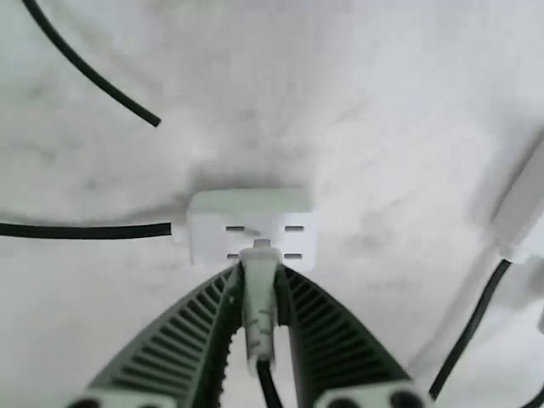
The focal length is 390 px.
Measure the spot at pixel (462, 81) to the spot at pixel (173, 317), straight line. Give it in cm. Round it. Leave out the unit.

14

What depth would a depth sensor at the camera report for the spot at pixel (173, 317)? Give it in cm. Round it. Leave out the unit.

10

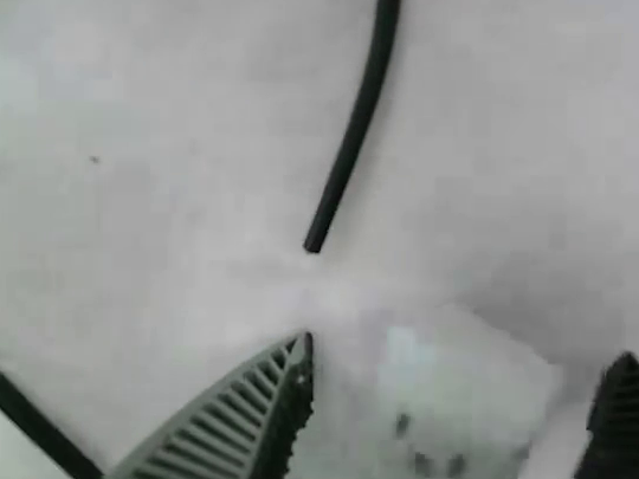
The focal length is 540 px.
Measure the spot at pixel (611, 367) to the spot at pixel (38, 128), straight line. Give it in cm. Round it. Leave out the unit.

12

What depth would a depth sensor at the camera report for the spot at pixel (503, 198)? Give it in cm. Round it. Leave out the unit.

10

